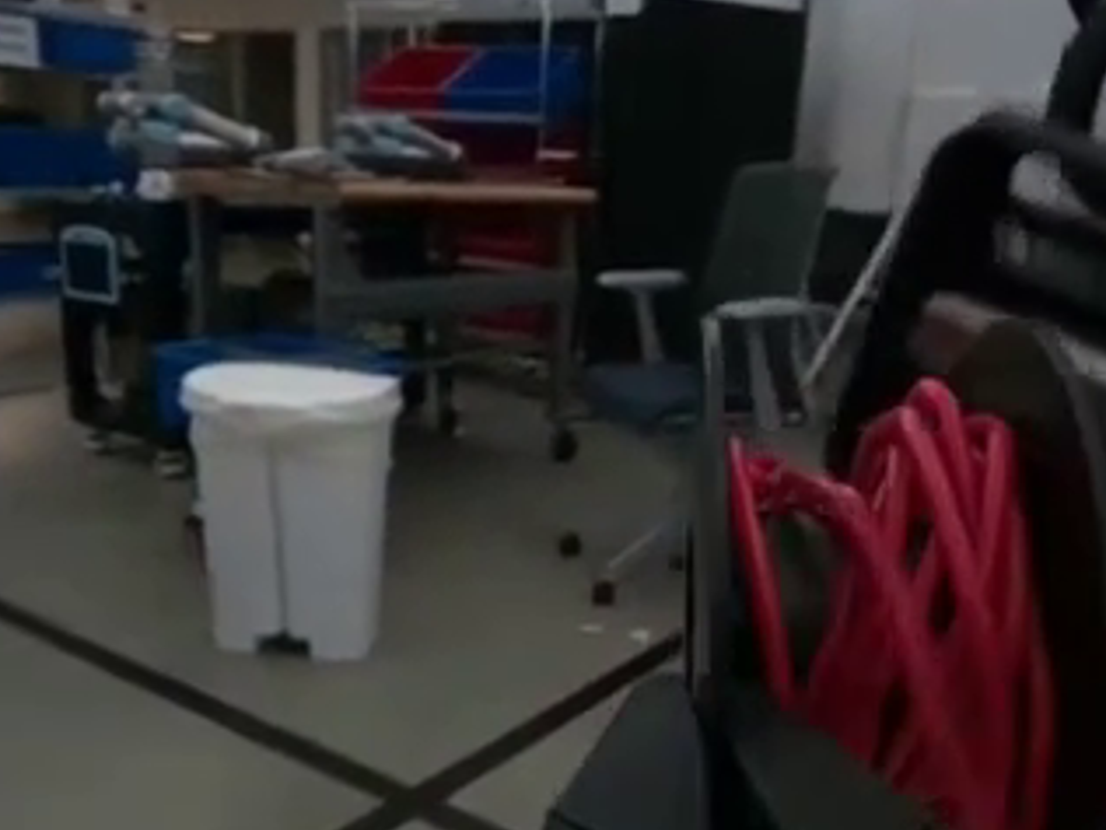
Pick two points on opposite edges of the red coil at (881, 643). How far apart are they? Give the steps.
Actual span ~ 2.8 cm
Opposite edges: (765, 662), (1038, 619)
Apparent span = sqrt((1038 - 765)**2 + (662 - 619)**2) = 276 px
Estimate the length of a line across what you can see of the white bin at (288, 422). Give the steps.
Actual span ~ 38.7 cm
Opposite edges: (200, 502), (381, 519)
Apparent span = sqrt((381 - 200)**2 + (519 - 502)**2) = 182 px
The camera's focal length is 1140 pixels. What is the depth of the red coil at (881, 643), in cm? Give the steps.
Depth = focal length * actual span / apparent span = 1140 * 2.8 / 276 = 11.6 cm
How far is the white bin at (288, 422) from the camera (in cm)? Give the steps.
Depth = focal length * actual span / apparent span = 1140 * 38.7 / 182 = 242.4 cm
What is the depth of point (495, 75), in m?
4.95
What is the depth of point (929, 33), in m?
4.67
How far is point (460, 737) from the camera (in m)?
2.25
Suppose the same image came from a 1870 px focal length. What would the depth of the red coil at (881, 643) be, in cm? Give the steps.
Depth = focal length * actual span / apparent span = 1870 * 2.8 / 276 = 19.0 cm
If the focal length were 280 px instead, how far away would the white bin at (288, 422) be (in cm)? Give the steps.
Depth = focal length * actual span / apparent span = 280 * 38.7 / 182 = 59.5 cm
